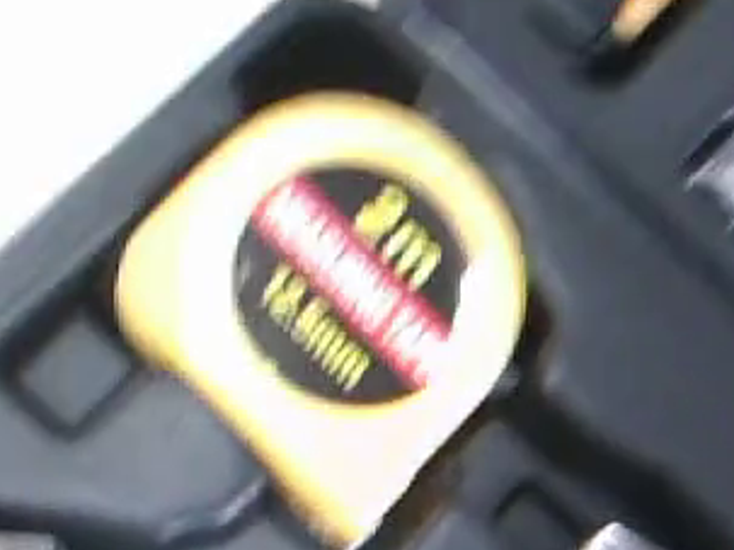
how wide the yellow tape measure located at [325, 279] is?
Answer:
Somewhere near 5.8 cm.
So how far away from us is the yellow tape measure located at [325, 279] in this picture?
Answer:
Estimated at 18.8 cm.
